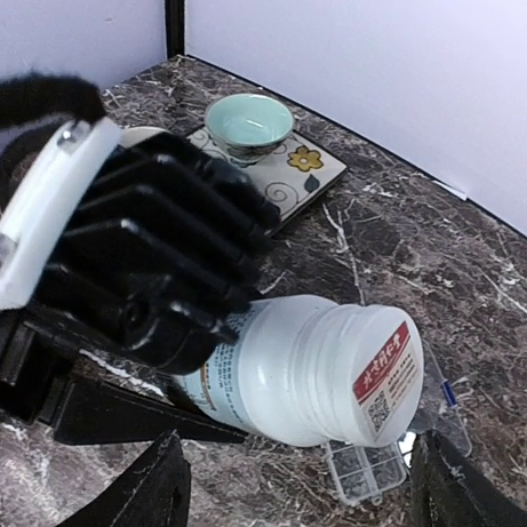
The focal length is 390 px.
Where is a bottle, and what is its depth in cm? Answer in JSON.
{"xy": [318, 372], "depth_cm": 9.7}
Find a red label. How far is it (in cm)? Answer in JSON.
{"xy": [382, 364], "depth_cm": 9.6}
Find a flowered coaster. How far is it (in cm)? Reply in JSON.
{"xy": [293, 177], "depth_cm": 52.4}
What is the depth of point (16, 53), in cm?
45.2
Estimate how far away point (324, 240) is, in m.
0.482
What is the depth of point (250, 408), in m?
0.111
